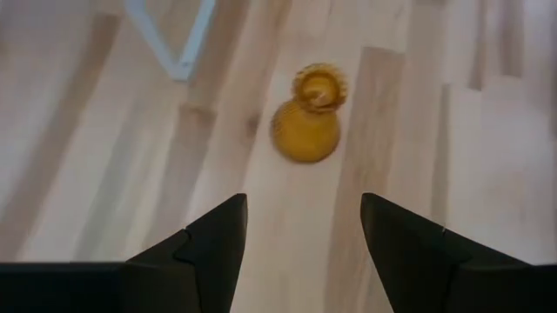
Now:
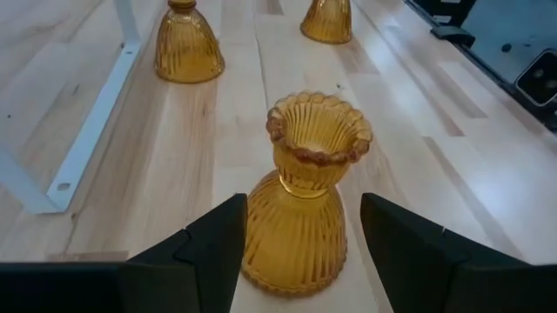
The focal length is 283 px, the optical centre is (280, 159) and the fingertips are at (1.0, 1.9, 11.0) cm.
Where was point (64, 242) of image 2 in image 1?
[186, 100]
